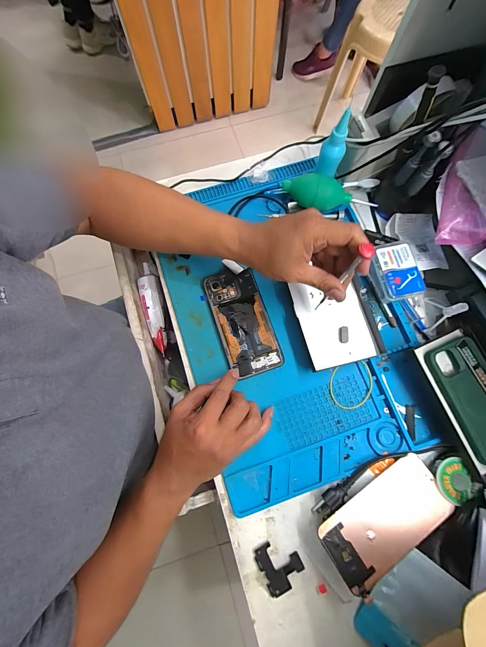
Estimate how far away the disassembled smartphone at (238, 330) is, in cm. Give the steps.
Edge pixels: (222, 270), (261, 373)
Actual span across the line of sight ≈ 16.1 cm
Span in pixels = sqrt((261 - 222)^2 + (373 - 270)^2) = 110 px
Focal length ≈ 260 px
Depth = focal length * actual span / span in pixels = 260 * 16.1 / 110 = 38.1 cm
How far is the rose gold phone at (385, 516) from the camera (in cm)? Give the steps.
Edge pixels: (335, 566), (435, 480)
Actual span across the line of sight ≈ 15.6 cm
Span in pixels = sqrt((435 - 335)^2 + (566 - 480)^2) = 132 px
Depth = focal length * actual span / span in pixels = 260 * 15.6 / 132 = 30.7 cm
